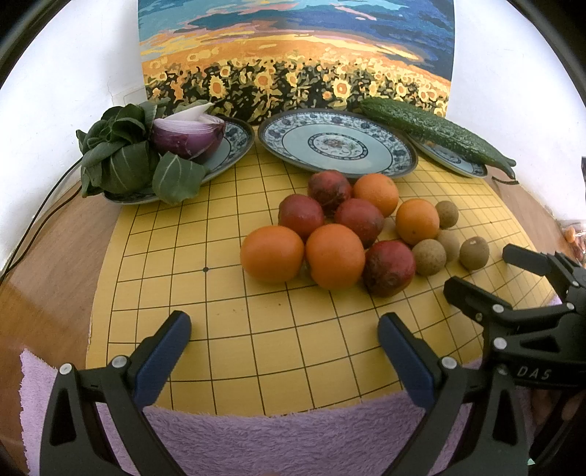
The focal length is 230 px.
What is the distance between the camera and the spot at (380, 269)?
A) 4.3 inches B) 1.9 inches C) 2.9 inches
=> A
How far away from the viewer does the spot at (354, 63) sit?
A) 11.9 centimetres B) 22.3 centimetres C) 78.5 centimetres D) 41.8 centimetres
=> B
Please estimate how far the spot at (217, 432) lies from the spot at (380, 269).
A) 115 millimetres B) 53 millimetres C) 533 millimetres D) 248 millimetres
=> A
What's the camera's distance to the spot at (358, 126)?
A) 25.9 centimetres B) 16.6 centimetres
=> A
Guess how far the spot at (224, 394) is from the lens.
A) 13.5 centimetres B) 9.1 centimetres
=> B
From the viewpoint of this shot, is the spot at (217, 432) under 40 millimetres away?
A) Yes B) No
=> B
